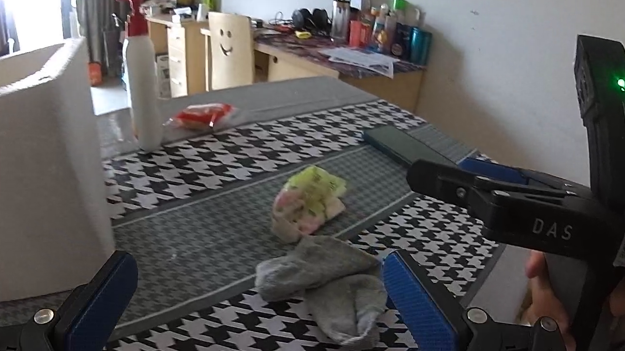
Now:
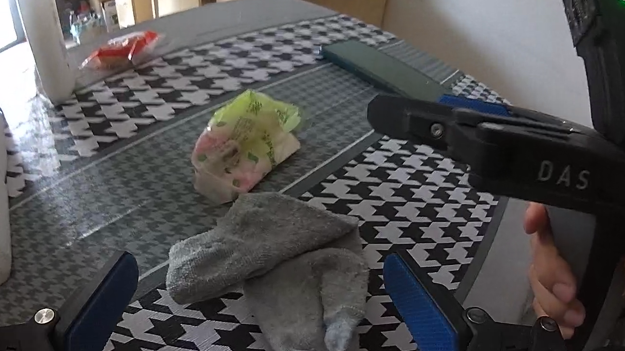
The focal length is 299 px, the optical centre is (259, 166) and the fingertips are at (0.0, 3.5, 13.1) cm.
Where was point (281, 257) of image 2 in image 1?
[331, 276]
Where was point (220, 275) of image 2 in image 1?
[293, 282]
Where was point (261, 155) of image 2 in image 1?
[318, 212]
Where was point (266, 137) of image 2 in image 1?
[322, 200]
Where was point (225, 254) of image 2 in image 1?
[297, 270]
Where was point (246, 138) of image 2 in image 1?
[309, 199]
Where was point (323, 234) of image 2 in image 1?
[359, 265]
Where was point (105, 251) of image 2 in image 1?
[201, 266]
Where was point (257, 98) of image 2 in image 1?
[318, 171]
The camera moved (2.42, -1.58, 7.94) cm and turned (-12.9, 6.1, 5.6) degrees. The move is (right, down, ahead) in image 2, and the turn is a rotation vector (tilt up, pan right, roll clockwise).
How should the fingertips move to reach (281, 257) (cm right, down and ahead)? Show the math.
Match in image 1: (331, 276)
Lens distortion: too large to triangulate
Estimated depth ≈ 13.9 cm
Right of the camera ≈ 1.1 cm
Down from the camera ≈ 4.4 cm
Offset = (right, down, depth) − fingertips = (1.1, 4.4, 13.9) − (0.0, 3.5, 13.1) = (1.1, 0.9, 0.8) cm
Is that point where the fingertips would close? maybe
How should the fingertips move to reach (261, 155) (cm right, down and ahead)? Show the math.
Match in image 1: (318, 212)
Lens distortion: too large to triangulate
Estimated depth ≈ 18.7 cm
Right of the camera = (x − centre x) × depth / focal length = (261 − 259) × 18.7 / 299 = 0.1 cm
Down from the camera = (y − centre y) × depth / focal length = (155 − 166) × 18.7 / 299 = -0.7 cm
Offset = (right, down, depth) − fingertips = (0.1, -0.7, 18.7) − (0.0, 3.5, 13.1) = (0.1, -4.2, 5.6) cm
Is that point where the fingertips would close? no
